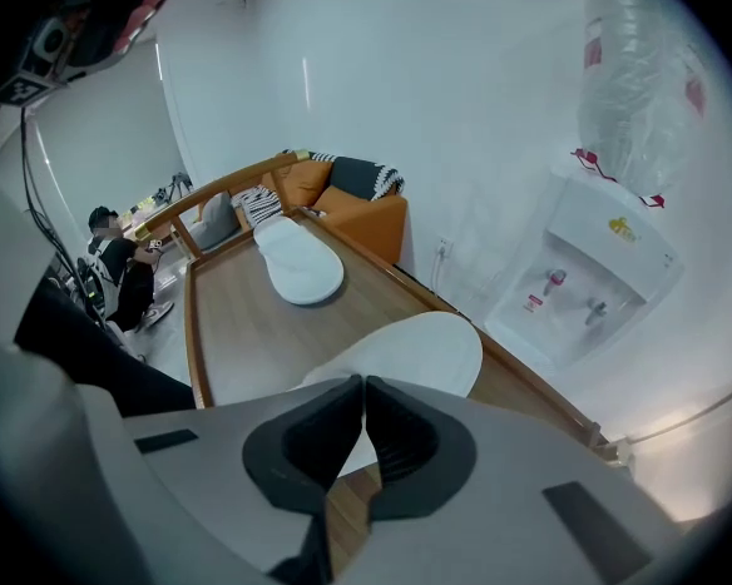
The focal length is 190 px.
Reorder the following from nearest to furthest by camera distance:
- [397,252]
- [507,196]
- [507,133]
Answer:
1. [507,133]
2. [507,196]
3. [397,252]

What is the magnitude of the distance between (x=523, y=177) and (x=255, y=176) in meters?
0.723

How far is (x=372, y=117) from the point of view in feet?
2.310

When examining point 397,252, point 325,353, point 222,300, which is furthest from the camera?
point 397,252

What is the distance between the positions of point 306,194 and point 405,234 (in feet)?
2.172

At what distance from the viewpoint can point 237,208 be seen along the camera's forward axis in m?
1.287

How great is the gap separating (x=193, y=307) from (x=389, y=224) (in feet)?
2.647

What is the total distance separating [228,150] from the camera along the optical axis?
1.601 meters

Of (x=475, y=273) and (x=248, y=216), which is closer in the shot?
(x=475, y=273)

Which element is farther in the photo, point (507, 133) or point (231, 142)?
point (231, 142)

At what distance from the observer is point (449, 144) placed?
54.2 cm

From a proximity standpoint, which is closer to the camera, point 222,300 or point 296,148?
point 222,300

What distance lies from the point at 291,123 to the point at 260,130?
95.0 centimetres

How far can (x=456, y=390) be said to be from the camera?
0.153 meters

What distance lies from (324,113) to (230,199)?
48.31 inches

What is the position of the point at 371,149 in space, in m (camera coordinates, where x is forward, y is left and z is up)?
(0.829, -0.030, 0.736)

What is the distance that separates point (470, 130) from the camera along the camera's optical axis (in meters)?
0.457

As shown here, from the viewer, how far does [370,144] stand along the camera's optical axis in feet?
2.672

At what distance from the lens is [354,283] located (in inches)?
10.65

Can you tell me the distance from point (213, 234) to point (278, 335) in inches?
79.47

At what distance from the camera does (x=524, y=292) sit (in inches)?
14.15

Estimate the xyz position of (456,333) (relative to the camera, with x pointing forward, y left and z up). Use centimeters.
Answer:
(17.4, -8.9, -4.1)

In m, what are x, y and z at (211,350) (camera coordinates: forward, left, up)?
(0.207, 0.207, -0.079)
